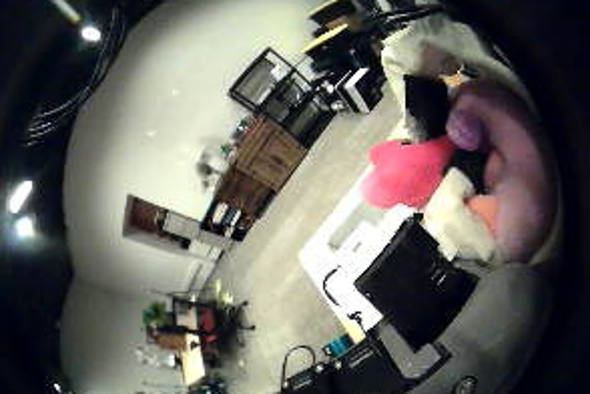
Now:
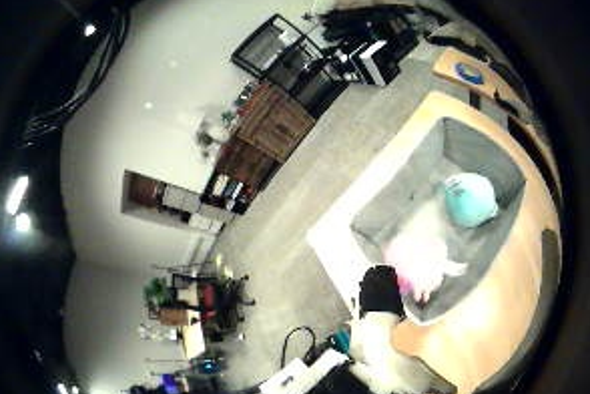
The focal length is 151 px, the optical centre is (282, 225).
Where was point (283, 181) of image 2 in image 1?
[279, 209]
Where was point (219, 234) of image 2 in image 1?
[218, 260]
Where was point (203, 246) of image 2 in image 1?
[202, 272]
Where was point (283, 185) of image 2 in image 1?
[279, 213]
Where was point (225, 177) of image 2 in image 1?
[224, 206]
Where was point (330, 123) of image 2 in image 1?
[319, 153]
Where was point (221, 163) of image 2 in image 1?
[220, 192]
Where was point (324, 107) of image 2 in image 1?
[313, 138]
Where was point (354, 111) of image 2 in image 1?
[341, 140]
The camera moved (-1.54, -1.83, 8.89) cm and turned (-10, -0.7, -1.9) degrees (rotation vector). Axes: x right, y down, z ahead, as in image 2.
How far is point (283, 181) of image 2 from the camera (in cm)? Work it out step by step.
In image 1: (279, 209)
Lens distortion: small
Without the rotation = (279, 209) rotated by (10, 0.7, 1.9) degrees = (282, 182)
Shift in x = 282 - 283 = -1 px, too small to triangulate
Estimated depth ≈ 204.8 cm
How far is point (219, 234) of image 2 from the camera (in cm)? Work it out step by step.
In image 1: (218, 260)
Lens distortion: small
Without the rotation = (218, 260) rotated by (10, 0.7, 1.9) degrees = (221, 231)
Shift in y = 231 - 234 = -3 px, too small to triangulate
Estimated depth ≈ 333.9 cm
